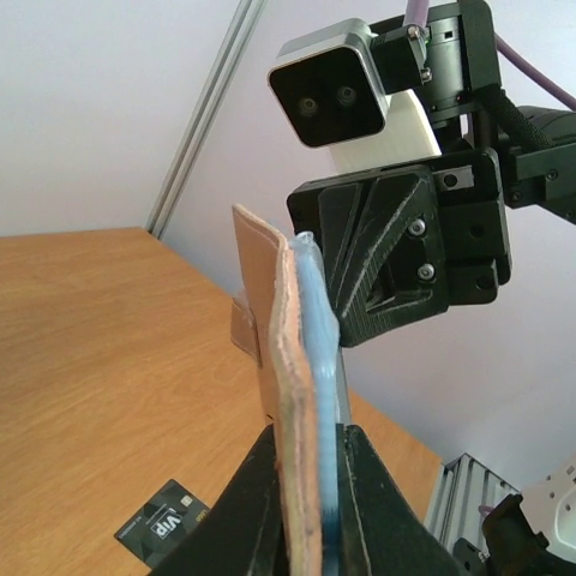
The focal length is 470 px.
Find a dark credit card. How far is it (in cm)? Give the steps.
Pixel: (173, 513)
Endpoints: (132, 552), (191, 494)
Span in the image = sqrt((191 - 132)^2 + (552 - 494)^2) = 83 px
Actual span: about 7.9 cm
Depth = focal length * actual span / span in the image = 470 * 7.9 / 83 = 44.7 cm
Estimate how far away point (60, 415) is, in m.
0.473
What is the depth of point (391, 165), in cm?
22.5
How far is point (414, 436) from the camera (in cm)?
83.2
